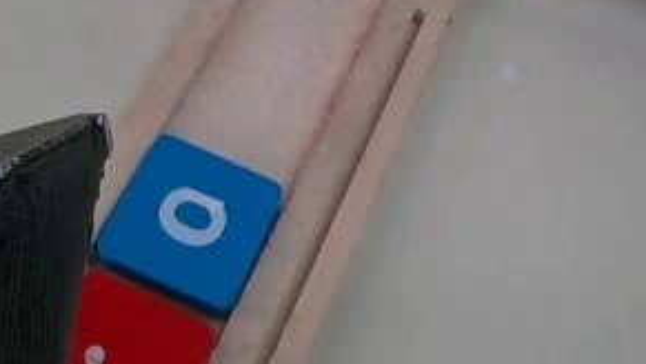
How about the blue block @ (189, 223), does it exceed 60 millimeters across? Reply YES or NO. NO.
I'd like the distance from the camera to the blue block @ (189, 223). Approximately 18.5 centimeters.
